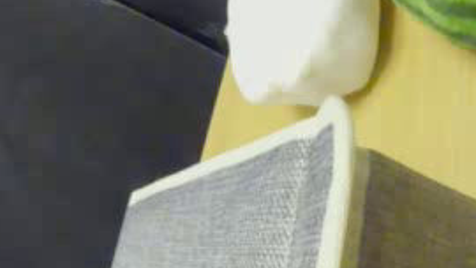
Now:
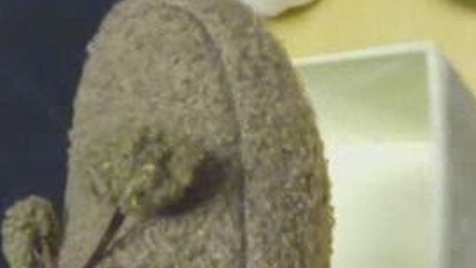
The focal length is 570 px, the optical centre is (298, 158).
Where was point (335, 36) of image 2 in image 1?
[388, 123]
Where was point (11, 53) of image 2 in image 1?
[136, 148]
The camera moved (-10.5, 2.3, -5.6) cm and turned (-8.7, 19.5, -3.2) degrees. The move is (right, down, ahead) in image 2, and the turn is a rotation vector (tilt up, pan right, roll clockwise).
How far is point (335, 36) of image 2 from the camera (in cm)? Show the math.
In image 1: (388, 123)
Lens distortion: too large to triangulate
Depth ≈ 48.9 cm
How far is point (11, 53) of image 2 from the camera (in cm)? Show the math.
In image 1: (136, 148)
Lens distortion: too large to triangulate
Depth ≈ 90.6 cm
